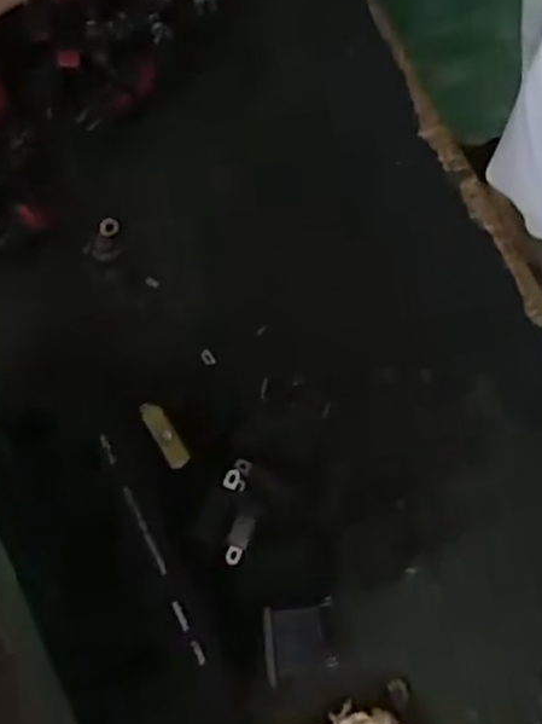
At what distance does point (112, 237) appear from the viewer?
38.5cm

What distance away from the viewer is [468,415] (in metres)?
0.36

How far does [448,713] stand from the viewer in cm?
34.4

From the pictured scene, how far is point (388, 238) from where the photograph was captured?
0.38 meters

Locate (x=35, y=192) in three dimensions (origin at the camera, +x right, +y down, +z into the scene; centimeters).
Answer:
(-10.4, -7.7, 37.9)

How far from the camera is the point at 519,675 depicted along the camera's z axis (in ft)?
1.12

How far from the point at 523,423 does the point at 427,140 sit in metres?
0.14

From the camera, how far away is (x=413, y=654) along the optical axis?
0.35 metres

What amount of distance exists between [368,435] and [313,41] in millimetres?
186

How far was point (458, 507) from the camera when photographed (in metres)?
0.35

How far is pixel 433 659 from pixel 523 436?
101mm

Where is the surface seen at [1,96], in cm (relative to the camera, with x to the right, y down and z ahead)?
(-11.6, -11.7, 37.1)

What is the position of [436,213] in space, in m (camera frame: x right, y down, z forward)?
(0.077, -0.069, 0.371)

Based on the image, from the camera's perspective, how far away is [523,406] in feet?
1.20

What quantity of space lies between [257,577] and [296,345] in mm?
101

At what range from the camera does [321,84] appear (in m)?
0.38

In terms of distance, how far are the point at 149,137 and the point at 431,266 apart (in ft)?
0.46

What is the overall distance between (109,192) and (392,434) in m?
0.17
